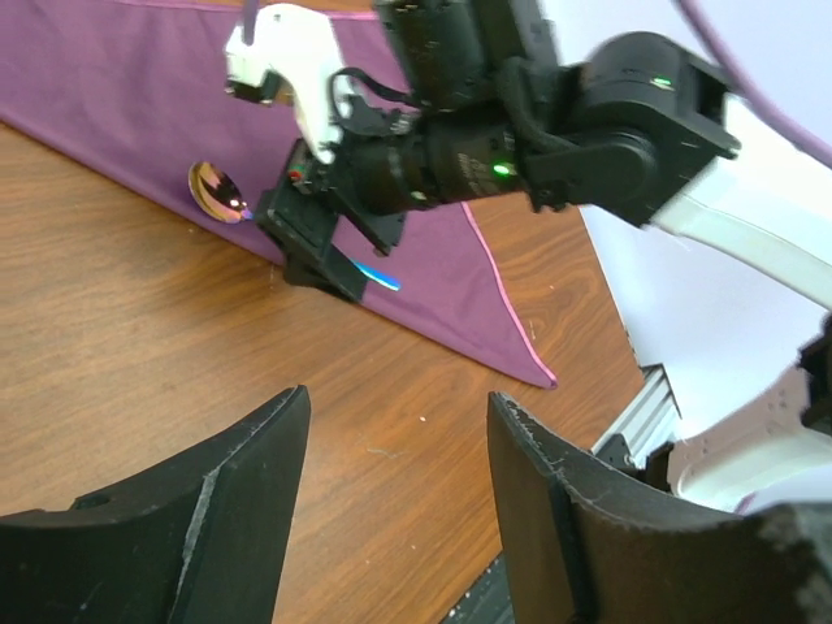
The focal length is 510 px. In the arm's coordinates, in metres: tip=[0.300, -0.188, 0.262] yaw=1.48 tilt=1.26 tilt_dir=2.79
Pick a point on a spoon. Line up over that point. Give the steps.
Spoon: at (215, 191)
Spot straight below the gripper: (169, 446)
Error right in the picture ≈ -0.002 m
Error up in the picture ≈ 0.183 m
Picture right, in the arm's axes = (cos(yaw), sin(yaw)) = (cos(1.48), sin(1.48)) = (0.091, 0.996)
Picture up, in the arm's axes = (-sin(yaw), cos(yaw)) = (-0.996, 0.091)
Move = error right · picture right + error up · picture up = -0.002 · (0.091, 0.996) + 0.183 · (-0.996, 0.091) = (-0.182, 0.015) m
Target = tip + move = (0.300, -0.188) + (-0.182, 0.015) = (0.118, -0.173) m
Distance to move = √((-0.182)² + 0.015²) = 0.183 m
Lined up before the move (within 0.02 m)? 0.183 ≥ 0.02, so no
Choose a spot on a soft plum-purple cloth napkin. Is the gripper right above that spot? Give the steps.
Soft plum-purple cloth napkin: at (113, 81)
Spot straight below the gripper: (169, 446)
Error right in the picture ≈ -0.079 m
Error up in the picture ≈ 0.248 m
Picture right, in the arm's axes = (cos(yaw), sin(yaw)) = (cos(1.48), sin(1.48)) = (0.091, 0.996)
Picture up, in the arm's axes = (-sin(yaw), cos(yaw)) = (-0.996, 0.091)
Move = error right · picture right + error up · picture up = -0.079 · (0.091, 0.996) + 0.248 · (-0.996, 0.091) = (-0.254, -0.056) m
Target = tip + move = (0.300, -0.188) + (-0.254, -0.056) = (0.046, -0.244) m
Distance to move = √((-0.254)² + (-0.056)²) = 0.260 m
Lined up (within 0.02 m)? 0.260 ≥ 0.02, so no
